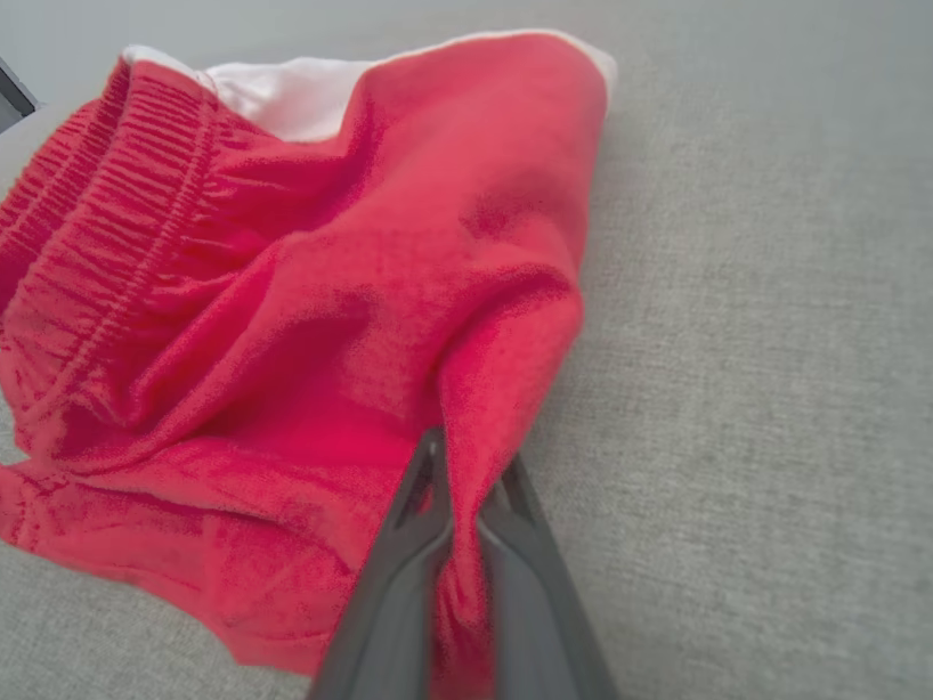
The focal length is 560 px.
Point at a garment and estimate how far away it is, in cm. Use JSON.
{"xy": [267, 268], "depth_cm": 12.2}
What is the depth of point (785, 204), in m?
0.136
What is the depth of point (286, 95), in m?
0.153
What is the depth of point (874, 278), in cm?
11.7
